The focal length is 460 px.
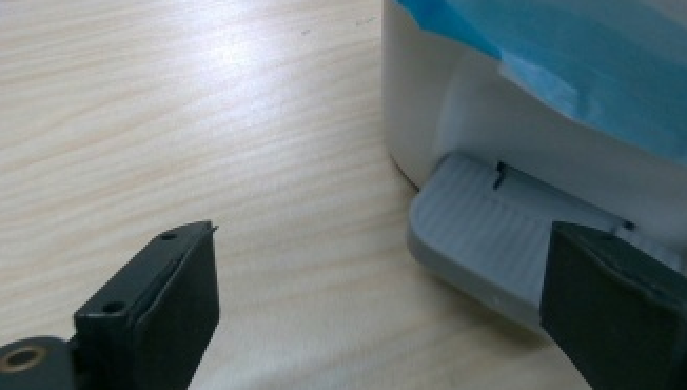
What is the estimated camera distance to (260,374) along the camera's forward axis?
0.137 m

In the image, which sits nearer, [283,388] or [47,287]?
[283,388]

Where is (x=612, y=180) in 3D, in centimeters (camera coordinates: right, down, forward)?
(7.6, -0.4, 12.9)

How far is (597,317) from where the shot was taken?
8.1cm

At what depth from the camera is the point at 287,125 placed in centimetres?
20.5

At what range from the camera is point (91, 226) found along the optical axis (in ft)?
0.564

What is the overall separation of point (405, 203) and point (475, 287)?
5.5cm

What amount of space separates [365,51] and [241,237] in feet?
0.407

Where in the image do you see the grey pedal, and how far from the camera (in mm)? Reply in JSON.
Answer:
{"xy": [487, 239], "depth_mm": 133}

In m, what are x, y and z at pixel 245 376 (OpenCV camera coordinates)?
(-0.030, 0.055, 0.137)

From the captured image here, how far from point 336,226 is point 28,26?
218 millimetres

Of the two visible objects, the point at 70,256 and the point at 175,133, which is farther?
the point at 175,133

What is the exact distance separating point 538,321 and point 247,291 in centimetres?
9.1

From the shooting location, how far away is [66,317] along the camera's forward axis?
0.149 metres

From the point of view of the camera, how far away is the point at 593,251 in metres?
0.084

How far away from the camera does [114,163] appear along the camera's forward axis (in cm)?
19.2

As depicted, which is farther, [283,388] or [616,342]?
[283,388]

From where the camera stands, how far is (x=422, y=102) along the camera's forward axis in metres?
0.153
